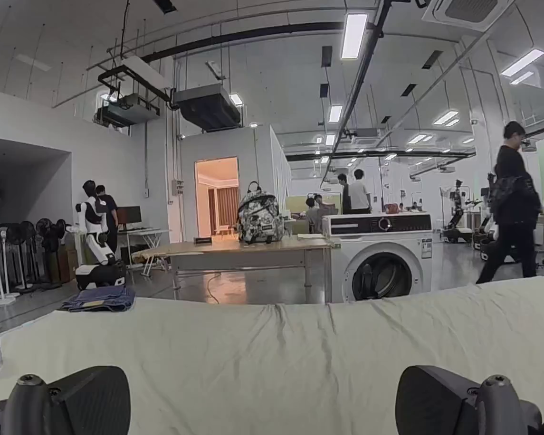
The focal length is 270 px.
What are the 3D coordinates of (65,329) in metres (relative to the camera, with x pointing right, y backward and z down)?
(-0.601, -0.589, 0.317)

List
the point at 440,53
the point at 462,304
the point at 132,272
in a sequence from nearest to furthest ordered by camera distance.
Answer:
the point at 462,304
the point at 132,272
the point at 440,53

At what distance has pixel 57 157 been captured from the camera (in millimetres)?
4026

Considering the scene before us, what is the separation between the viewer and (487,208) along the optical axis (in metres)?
4.243

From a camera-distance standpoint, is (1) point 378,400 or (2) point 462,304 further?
(2) point 462,304

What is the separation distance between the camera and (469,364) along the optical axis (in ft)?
1.253

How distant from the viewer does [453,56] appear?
5619mm

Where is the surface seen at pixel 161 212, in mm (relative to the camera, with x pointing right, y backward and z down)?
(-2532, -5875, -132)

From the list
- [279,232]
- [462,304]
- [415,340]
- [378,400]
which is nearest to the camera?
[378,400]

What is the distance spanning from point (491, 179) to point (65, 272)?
7920mm

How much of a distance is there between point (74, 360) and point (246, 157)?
6.311 metres

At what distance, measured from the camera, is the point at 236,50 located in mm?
5987

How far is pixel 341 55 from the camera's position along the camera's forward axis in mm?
3902

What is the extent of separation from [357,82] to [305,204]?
3.678 meters

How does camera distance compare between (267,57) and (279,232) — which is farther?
(267,57)

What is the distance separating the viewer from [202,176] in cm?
688.9

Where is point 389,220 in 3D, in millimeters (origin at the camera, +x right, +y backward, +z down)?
(623, -1351, 6)

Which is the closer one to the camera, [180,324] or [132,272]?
[180,324]

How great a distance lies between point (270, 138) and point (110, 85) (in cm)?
383.1

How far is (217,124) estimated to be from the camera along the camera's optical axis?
614.1 cm

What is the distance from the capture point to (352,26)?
307.8 cm

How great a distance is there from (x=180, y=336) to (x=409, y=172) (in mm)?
7590

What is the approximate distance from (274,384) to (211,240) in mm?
1247
